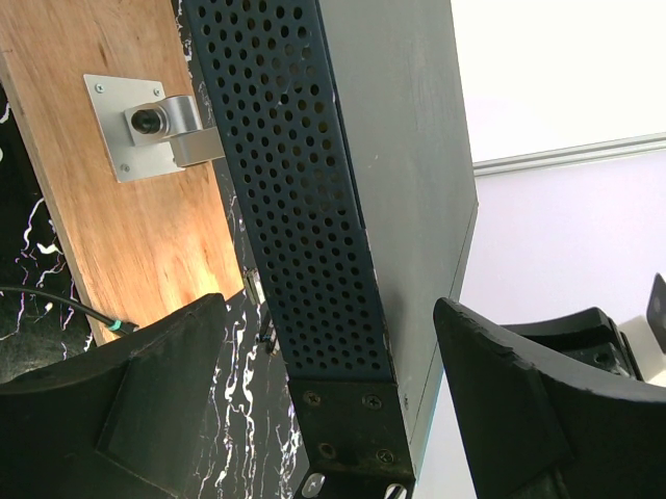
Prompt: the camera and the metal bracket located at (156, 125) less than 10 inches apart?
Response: No.

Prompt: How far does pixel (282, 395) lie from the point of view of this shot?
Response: 26.0 inches.

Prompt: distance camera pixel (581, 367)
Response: 3.3 inches.

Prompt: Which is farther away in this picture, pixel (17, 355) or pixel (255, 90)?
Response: Pixel (17, 355).

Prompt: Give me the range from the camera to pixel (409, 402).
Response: 5.8 inches.

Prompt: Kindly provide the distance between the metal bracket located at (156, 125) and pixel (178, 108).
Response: 1.1 inches.

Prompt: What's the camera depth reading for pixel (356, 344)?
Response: 5.4 inches.

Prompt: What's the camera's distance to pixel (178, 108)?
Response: 15.1 inches.

